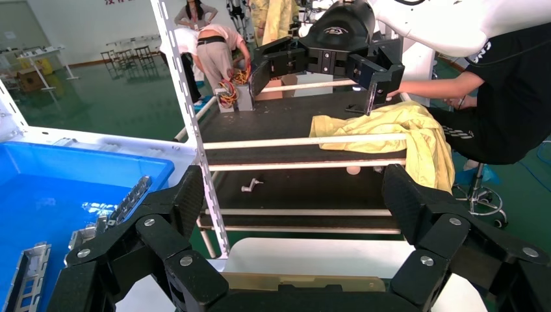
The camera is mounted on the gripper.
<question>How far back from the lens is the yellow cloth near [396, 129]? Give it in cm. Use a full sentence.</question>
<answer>Relative to the camera, the yellow cloth near [396, 129] sits at a depth of 111.2cm.</answer>
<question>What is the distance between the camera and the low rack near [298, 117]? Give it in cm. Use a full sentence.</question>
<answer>Measured from the camera, the low rack near [298, 117] is 152.0cm away.</answer>
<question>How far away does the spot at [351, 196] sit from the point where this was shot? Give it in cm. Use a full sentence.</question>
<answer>Looking through the camera, the spot at [351, 196] is about 150.6cm away.</answer>
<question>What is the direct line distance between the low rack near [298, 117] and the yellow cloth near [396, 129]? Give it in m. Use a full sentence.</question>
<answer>Measured in 3D, the distance from the low rack near [298, 117] to the yellow cloth near [396, 129] is 0.550m.</answer>
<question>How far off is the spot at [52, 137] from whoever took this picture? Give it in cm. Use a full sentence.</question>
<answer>The range from the camera to the spot at [52, 137] is 73.9cm.</answer>
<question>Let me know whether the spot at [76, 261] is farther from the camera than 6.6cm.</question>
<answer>yes</answer>
